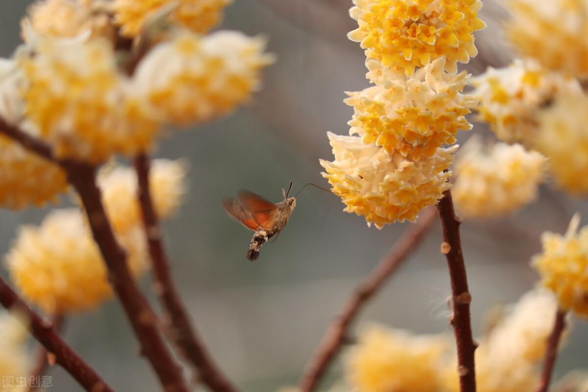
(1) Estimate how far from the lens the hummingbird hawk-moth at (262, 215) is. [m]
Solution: 0.430 m, roughly.
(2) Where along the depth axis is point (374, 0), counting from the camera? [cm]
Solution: Close to 32.9 cm.
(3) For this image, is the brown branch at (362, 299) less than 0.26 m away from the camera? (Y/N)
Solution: N.
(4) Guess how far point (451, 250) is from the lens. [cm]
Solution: Roughly 33.3 cm from the viewpoint.
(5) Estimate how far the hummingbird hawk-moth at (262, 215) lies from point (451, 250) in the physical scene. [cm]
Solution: Straight line: 11.8 cm.
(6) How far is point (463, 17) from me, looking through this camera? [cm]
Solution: It's 32.6 cm away.
